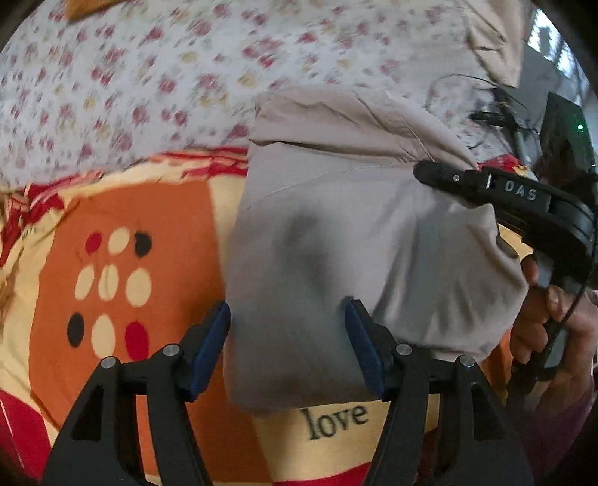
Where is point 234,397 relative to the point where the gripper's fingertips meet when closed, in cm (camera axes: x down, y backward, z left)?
(5.5, 1.8, 3.2)

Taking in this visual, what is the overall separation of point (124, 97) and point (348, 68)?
1.269ft

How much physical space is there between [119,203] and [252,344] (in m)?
0.258

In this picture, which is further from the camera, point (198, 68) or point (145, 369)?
point (198, 68)

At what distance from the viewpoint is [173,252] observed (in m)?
0.213

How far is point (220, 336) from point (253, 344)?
0.083ft

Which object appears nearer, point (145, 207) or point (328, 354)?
point (328, 354)

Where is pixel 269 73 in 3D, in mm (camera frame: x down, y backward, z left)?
(-273, -289, 31)

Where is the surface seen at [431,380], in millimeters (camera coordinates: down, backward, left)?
(49, -61, -52)

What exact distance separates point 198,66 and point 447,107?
553mm

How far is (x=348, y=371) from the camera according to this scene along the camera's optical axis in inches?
3.98

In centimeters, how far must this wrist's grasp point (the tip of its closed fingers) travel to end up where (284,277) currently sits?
1.7

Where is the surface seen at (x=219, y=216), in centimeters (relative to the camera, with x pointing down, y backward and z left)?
(-3.2, -24.0, 7.5)

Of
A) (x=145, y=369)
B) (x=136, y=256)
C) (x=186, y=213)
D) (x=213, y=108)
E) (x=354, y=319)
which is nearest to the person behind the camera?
(x=145, y=369)

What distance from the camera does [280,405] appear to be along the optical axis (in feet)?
0.358

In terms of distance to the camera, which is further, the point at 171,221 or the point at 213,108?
the point at 213,108

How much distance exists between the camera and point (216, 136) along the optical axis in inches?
12.19

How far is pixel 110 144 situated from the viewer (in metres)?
0.253

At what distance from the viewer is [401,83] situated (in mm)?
352

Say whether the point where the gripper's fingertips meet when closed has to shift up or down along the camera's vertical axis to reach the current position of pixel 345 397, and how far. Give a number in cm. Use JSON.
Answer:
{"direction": "down", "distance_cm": 4.5}

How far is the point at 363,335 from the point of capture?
91mm

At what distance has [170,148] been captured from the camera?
29.6 cm

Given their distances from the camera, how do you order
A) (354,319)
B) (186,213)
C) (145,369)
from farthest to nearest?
(186,213) > (354,319) > (145,369)

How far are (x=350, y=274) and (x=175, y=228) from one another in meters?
0.191

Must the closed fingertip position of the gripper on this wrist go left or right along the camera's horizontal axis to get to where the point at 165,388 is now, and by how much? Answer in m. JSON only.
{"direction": "left", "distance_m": 0.040}

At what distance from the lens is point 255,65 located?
10.94 inches
